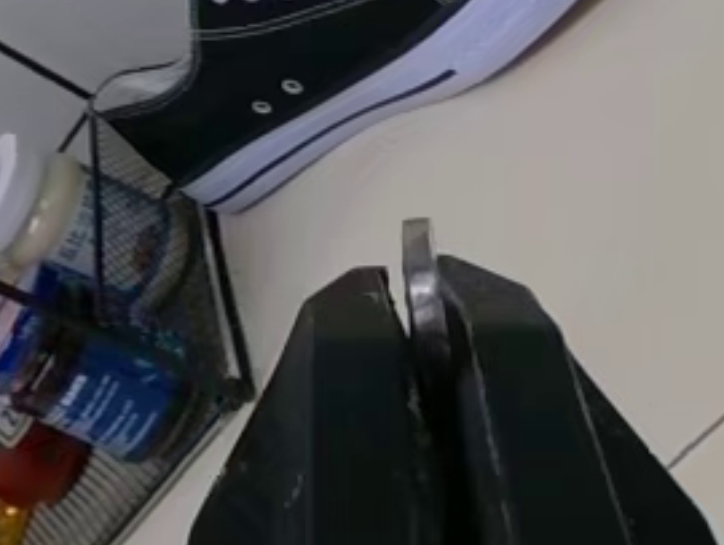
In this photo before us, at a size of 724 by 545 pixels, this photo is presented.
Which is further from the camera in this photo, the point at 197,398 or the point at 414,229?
the point at 197,398

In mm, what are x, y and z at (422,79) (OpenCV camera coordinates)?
(21, -70, 385)

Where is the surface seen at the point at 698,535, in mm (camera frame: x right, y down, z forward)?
(21, 17, 70)

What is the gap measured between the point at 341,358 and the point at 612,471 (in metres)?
0.020

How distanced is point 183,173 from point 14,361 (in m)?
0.122

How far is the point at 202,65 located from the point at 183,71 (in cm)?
1.5

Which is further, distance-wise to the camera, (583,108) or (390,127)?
(390,127)

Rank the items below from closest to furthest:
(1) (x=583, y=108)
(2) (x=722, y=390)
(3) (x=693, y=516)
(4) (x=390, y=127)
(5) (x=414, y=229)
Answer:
(3) (x=693, y=516) → (5) (x=414, y=229) → (2) (x=722, y=390) → (1) (x=583, y=108) → (4) (x=390, y=127)

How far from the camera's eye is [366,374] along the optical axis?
0.077m

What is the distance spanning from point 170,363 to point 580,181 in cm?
18.1

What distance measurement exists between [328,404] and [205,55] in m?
0.375

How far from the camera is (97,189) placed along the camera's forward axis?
1.488 ft

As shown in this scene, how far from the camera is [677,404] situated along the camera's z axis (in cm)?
25.7

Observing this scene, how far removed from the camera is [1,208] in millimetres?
450

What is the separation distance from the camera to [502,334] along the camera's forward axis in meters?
0.081

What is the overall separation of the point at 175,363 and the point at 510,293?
343mm

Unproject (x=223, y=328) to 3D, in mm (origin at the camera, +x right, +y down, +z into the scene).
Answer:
(-59, 23, 448)

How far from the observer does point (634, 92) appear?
0.318 m

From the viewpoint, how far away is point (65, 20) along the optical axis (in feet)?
1.852

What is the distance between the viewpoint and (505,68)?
14.86 inches

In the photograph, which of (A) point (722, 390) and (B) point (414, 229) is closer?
(B) point (414, 229)

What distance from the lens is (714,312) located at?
260mm

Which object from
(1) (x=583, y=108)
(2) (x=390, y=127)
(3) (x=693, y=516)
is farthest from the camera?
(2) (x=390, y=127)
